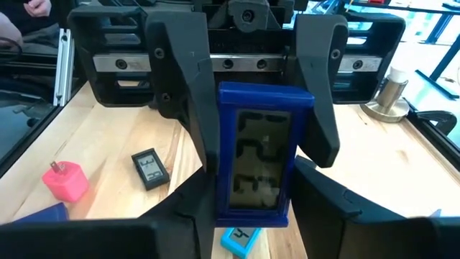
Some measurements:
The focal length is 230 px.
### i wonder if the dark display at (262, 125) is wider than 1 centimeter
Yes

